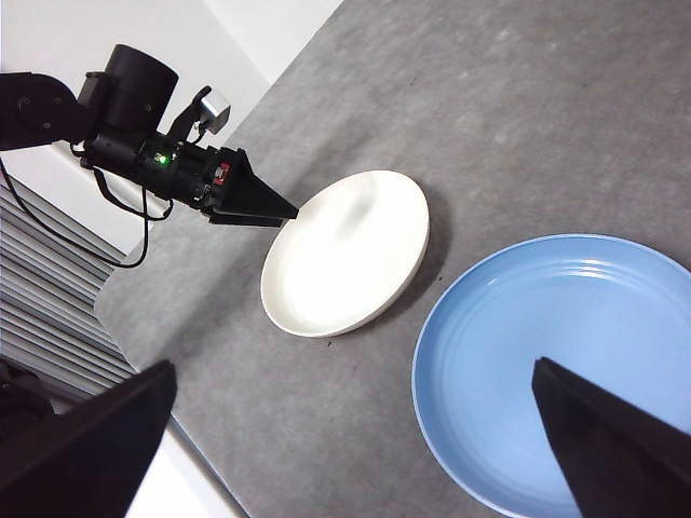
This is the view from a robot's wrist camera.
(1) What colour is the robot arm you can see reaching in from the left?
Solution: The robot arm is black.
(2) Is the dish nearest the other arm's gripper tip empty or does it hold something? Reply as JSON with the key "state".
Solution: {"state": "empty"}
(3) How far does the camera sit from point [674, 93]? Give it in cm. Just the number.
Solution: 41.2
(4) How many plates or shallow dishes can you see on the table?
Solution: Two of them
(5) depth check: the blue plate seen at [518, 324] vs point [227, 446], which is farther
Solution: point [227, 446]
